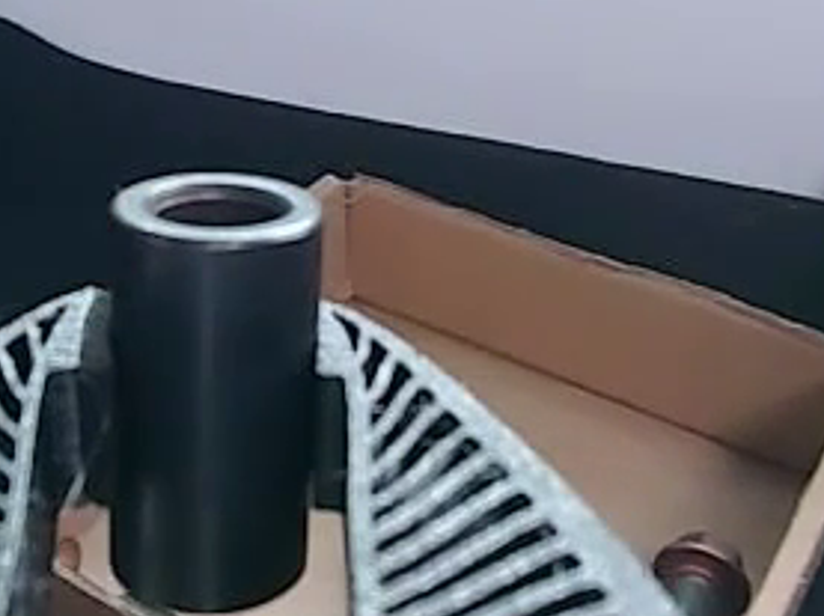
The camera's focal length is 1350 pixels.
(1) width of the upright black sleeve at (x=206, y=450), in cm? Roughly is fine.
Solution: Approx. 2cm.
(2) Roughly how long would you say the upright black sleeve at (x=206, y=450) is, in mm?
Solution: Approx. 41mm.
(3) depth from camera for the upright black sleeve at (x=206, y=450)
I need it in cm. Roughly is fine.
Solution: Approx. 12cm.
